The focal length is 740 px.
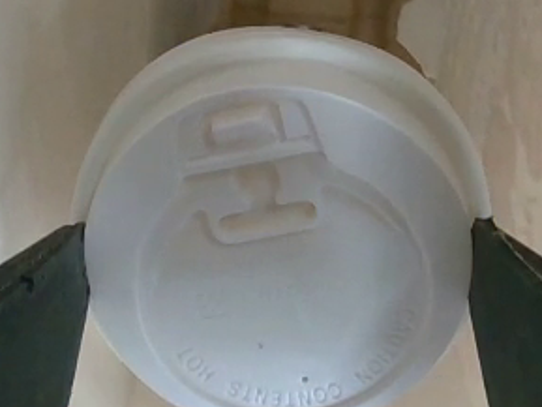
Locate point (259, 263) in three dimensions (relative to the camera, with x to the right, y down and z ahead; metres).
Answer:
(-0.002, 0.012, 0.147)

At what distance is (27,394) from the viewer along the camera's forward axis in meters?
0.114

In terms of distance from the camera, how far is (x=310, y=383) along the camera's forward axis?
0.514 feet

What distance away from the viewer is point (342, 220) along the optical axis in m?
0.143

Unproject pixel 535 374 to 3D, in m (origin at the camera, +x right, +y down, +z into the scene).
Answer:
(0.039, 0.025, 0.109)

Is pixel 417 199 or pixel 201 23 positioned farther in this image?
pixel 201 23

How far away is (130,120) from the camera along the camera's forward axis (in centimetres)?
13.8

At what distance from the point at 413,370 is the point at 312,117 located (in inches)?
2.32

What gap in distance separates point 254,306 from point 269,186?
26mm

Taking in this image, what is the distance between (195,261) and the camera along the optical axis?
146mm

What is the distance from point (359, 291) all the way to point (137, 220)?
4.6 cm

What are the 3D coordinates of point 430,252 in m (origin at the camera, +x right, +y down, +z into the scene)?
(0.031, 0.009, 0.144)

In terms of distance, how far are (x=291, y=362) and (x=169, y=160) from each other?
1.98 inches

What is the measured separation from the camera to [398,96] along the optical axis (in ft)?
0.454

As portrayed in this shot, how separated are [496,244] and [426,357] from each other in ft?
0.113

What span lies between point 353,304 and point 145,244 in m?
0.043

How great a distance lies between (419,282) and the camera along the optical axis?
147mm

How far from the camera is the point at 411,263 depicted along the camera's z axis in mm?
146

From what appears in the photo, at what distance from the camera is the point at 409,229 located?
14.3cm
